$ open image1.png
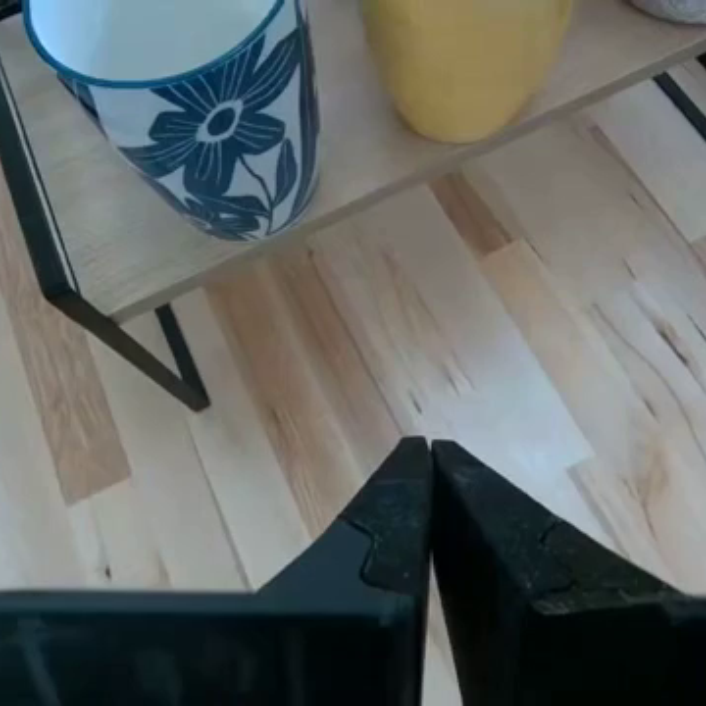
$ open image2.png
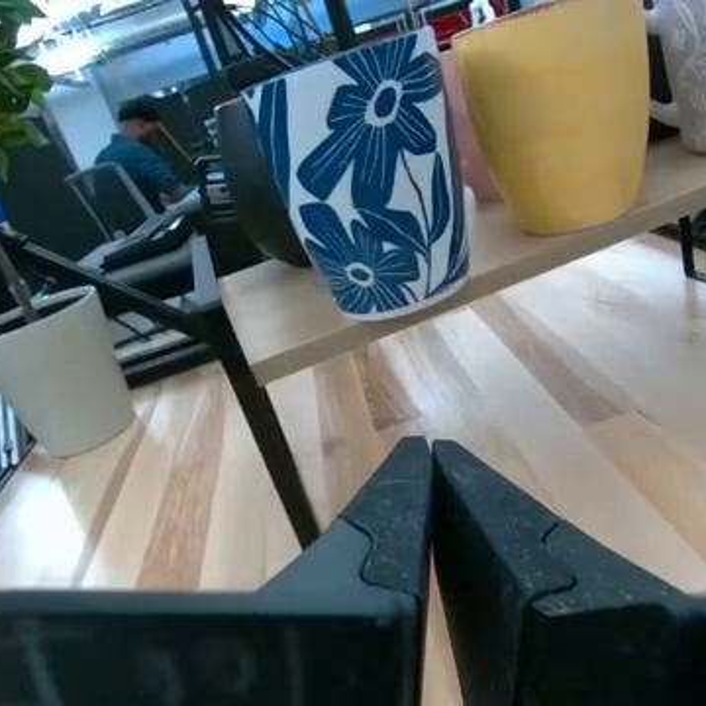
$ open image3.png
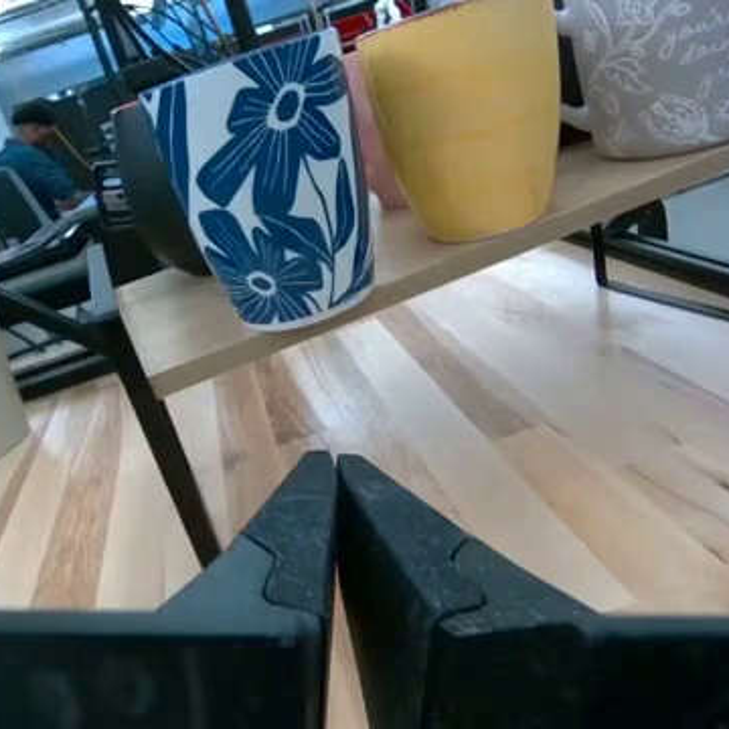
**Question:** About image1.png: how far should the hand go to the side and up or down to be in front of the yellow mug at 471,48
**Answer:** 2.5 centimeters to the right / 8.0 centimeters up

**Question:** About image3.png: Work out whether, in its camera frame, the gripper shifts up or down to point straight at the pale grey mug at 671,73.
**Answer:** up

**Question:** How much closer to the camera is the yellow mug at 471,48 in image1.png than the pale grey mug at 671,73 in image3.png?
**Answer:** 10.4 centimeters

